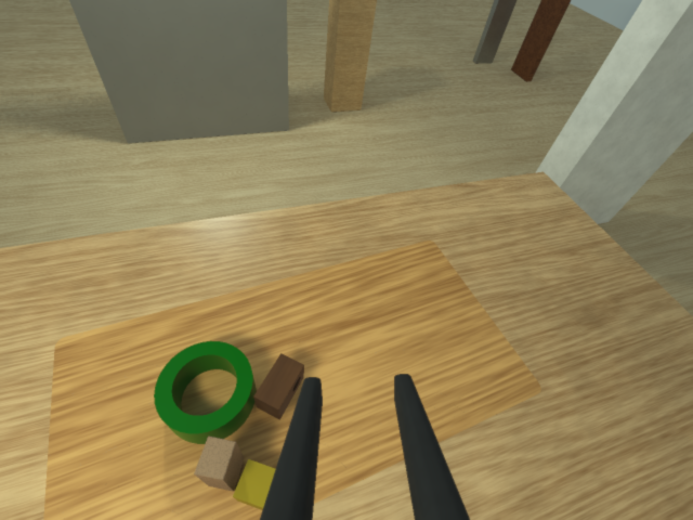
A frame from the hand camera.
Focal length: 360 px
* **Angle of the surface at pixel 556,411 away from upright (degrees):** 90
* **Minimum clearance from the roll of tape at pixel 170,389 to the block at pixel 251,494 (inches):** 2
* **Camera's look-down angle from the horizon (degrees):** 50
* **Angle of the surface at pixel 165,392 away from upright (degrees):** 90
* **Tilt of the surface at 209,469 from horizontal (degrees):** 1
